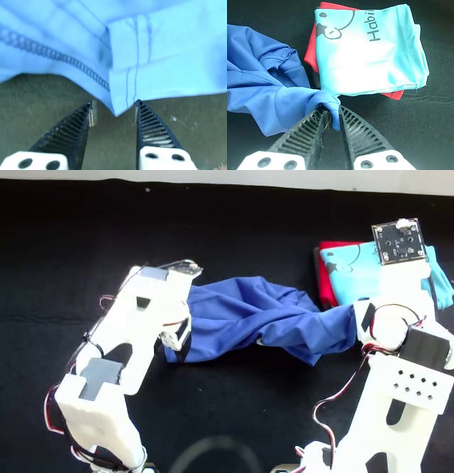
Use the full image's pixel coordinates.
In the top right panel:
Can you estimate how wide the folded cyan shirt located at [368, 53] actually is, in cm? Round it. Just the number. 17
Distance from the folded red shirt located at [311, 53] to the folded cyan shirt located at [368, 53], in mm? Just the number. 89
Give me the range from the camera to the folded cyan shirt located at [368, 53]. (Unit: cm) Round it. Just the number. 25
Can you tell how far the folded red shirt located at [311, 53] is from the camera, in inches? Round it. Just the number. 10
